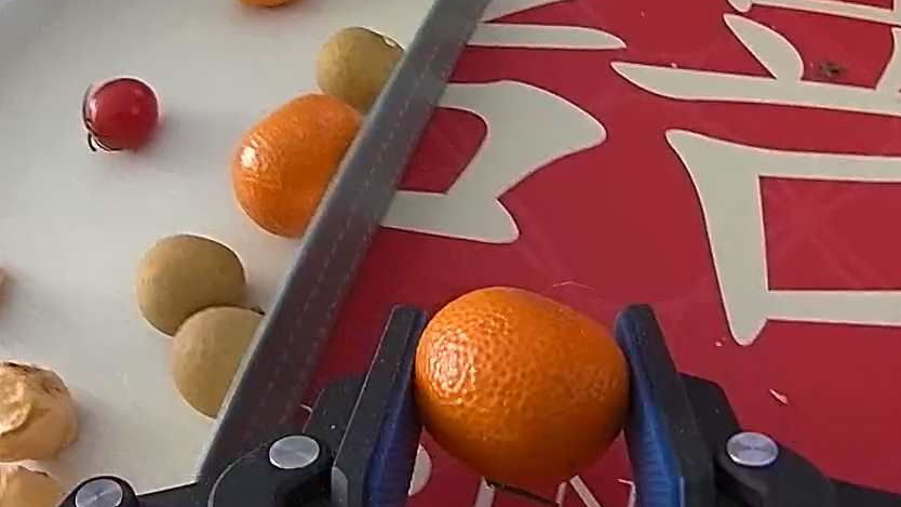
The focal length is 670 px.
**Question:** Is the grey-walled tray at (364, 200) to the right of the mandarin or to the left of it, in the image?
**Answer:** left

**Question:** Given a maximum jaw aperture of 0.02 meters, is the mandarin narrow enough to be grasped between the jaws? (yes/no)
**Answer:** no

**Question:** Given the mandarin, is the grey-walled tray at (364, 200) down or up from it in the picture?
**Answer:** up

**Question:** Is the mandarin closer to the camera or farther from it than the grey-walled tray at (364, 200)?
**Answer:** closer

